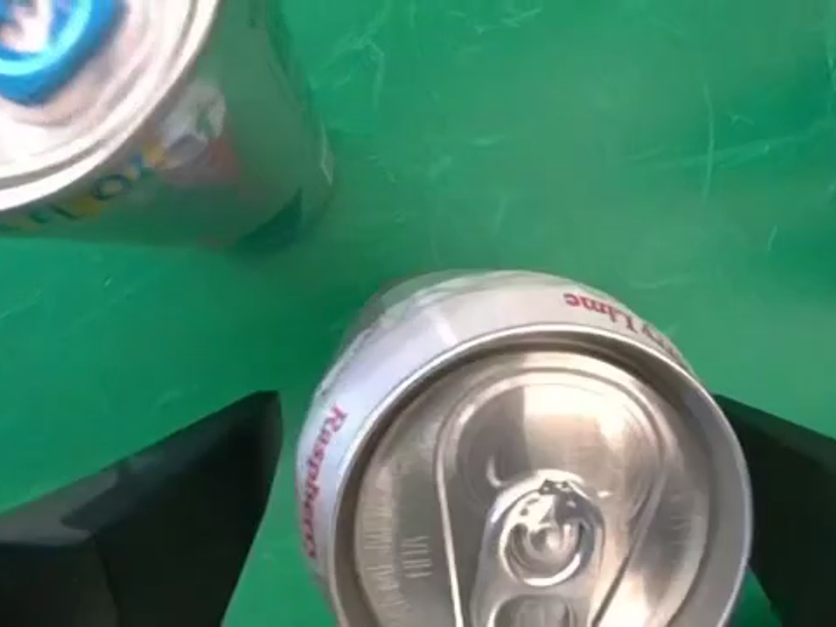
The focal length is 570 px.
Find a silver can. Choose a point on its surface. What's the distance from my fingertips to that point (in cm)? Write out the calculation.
Where the fingertips would meet: pixel (491, 417), depth ~ 11.0 cm
Silver can: pixel (521, 471), depth ~ 7.8 cm
Forward = object depth - fingertip depth = 7.8 - 11.0 = -3.2 cm
Right of the fingertips ~ 0.1 cm
Down from the fingertips ~ 0.2 cm
Total distance = sqrt(forward**2 + right**2 + down**2) = sqrt((-3.2)**2 + 0.1**2 + 0.2**2) = 3.2 cm
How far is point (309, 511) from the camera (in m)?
0.08
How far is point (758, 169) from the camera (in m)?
0.19
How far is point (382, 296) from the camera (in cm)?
17.8
